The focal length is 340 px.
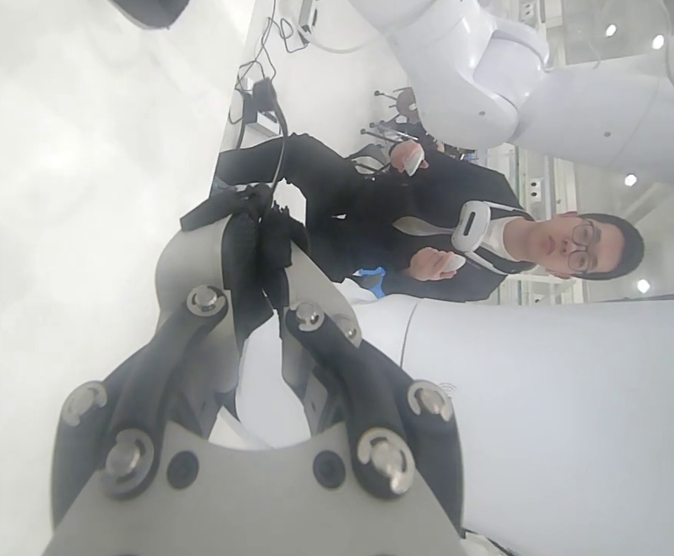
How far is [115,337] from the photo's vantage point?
0.277m

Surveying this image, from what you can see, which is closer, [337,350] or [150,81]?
[337,350]

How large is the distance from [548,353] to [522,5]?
5973 mm

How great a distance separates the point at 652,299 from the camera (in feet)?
1.201

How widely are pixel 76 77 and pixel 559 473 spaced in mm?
474

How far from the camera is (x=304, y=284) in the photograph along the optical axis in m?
0.105

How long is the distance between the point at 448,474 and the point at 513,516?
319 millimetres

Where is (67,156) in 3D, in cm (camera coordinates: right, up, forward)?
(-20.4, 9.2, 21.0)

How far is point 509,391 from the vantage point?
342 mm

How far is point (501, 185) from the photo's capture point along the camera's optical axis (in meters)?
1.176

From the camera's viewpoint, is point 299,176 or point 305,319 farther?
point 299,176

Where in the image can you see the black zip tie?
[240, 206]

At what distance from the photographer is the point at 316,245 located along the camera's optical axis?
4.122 ft

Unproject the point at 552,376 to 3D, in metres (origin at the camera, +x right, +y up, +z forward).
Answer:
(0.166, -0.073, 0.338)

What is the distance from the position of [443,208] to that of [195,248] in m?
1.134

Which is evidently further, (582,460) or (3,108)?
(582,460)

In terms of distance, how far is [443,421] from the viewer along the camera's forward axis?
3.19 inches

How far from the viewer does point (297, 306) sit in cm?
9.5
